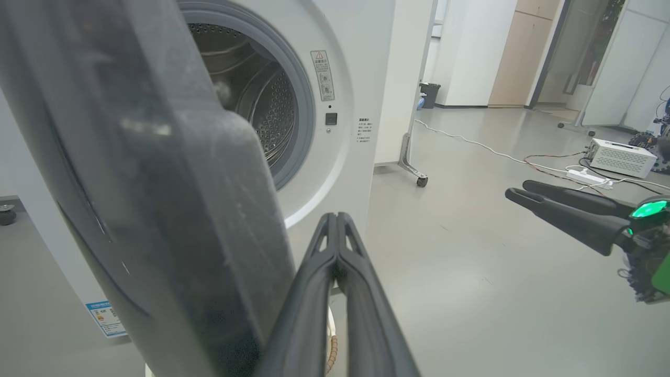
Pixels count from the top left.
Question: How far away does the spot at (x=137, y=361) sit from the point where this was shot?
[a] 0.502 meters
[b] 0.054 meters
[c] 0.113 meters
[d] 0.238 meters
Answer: [a] 0.502 meters

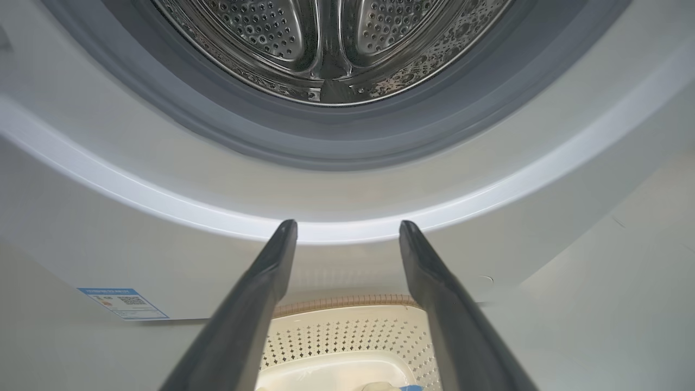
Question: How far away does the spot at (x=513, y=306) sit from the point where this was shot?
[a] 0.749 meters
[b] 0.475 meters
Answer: [b] 0.475 meters

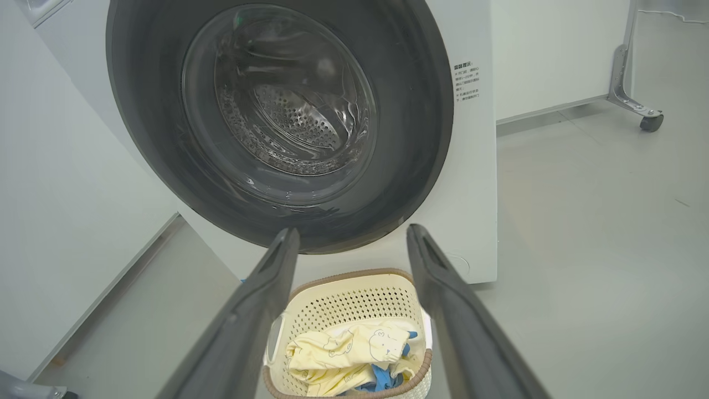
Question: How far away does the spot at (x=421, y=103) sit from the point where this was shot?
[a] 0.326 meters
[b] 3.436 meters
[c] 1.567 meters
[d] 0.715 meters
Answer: [a] 0.326 meters

